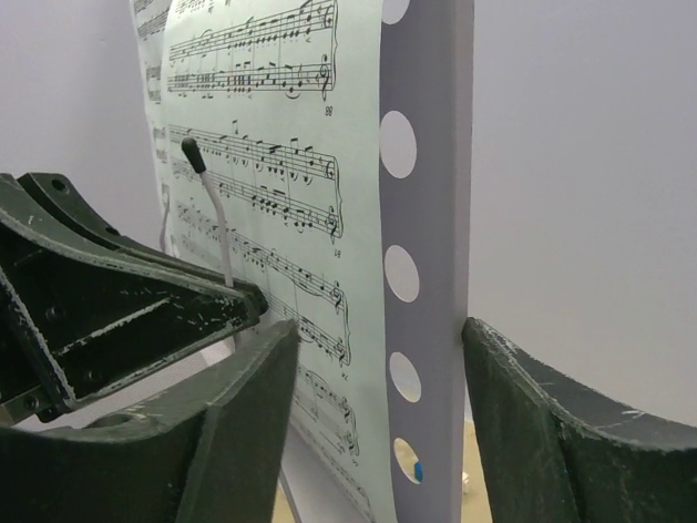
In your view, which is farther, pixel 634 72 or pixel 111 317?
pixel 634 72

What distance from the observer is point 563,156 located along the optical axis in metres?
0.537

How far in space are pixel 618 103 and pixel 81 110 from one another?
723mm

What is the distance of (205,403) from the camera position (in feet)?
0.270

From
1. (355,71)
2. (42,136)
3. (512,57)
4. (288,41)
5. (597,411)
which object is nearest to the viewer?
(597,411)

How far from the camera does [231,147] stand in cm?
19.7

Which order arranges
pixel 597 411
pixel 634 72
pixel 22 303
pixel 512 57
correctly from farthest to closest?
pixel 512 57 > pixel 634 72 > pixel 22 303 > pixel 597 411

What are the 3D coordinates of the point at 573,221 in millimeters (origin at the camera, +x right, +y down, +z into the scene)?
(267, -48, 553)

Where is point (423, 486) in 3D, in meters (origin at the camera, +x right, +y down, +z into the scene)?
(0.024, 0.072, 0.150)

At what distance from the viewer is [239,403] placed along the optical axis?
90 mm

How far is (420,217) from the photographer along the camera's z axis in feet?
0.400

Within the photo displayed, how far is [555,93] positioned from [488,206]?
154 mm

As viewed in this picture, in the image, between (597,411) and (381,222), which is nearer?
(597,411)

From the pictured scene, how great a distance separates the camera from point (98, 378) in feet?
0.660

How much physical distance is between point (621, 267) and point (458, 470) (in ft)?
1.603

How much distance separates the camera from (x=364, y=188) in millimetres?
130

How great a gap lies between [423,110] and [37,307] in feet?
0.554

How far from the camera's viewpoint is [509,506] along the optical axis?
9.4cm

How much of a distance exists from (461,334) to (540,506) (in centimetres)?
5.9

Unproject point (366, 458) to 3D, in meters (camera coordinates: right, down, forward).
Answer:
(0.006, 0.068, 0.165)

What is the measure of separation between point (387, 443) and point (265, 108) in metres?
0.119

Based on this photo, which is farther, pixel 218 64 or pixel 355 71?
pixel 218 64

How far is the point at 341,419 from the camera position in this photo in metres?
0.171
